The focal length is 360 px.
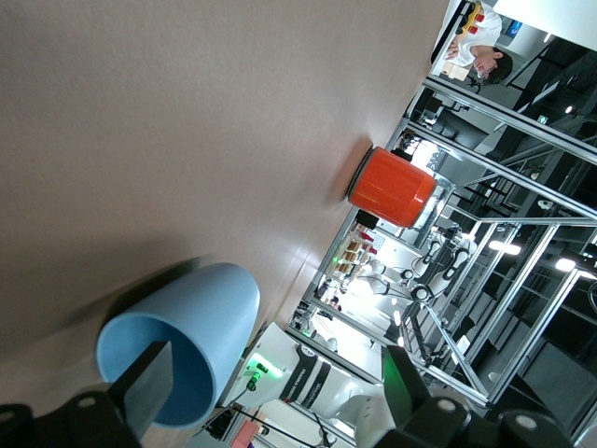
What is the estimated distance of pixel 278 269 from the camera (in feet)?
2.118

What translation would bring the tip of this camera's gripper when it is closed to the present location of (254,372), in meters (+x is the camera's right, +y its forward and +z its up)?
(-0.096, 0.648, -0.264)

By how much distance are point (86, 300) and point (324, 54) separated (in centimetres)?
26.3

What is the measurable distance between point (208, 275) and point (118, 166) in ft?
0.388

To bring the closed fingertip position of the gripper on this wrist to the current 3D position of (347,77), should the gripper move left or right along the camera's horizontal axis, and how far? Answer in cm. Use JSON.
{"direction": "right", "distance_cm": 6.4}

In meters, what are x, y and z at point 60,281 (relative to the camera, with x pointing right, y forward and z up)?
(-0.106, 0.157, -0.023)

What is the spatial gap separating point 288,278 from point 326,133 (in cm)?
46.9

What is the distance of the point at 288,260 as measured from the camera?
717mm

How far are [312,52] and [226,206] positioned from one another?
5.50 inches

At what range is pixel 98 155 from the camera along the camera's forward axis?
0.141m

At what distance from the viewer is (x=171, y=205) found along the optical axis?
21.0 cm

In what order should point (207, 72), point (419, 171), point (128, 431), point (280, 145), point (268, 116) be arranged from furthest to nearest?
point (419, 171)
point (280, 145)
point (268, 116)
point (207, 72)
point (128, 431)

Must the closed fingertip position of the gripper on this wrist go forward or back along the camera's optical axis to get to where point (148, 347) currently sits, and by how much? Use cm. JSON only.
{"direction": "back", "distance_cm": 2.3}

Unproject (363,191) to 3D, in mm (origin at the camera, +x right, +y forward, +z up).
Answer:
(173, 1014, 101)

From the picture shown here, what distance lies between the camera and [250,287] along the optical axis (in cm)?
28.2

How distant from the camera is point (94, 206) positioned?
0.505 ft

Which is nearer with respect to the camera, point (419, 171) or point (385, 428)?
point (385, 428)

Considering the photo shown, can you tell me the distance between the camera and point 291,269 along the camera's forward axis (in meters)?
0.810

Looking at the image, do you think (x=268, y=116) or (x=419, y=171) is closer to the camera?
(x=268, y=116)

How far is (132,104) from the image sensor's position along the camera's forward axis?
0.144m

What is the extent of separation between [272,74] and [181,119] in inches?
3.60

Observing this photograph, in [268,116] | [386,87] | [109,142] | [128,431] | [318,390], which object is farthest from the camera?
[318,390]

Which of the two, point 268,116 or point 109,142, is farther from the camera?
point 268,116

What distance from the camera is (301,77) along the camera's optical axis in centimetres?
29.4

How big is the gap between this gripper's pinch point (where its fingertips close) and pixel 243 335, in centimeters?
9.3

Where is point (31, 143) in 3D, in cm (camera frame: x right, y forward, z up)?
(-8.6, 11.4, 2.7)

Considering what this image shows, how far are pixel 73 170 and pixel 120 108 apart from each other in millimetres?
30
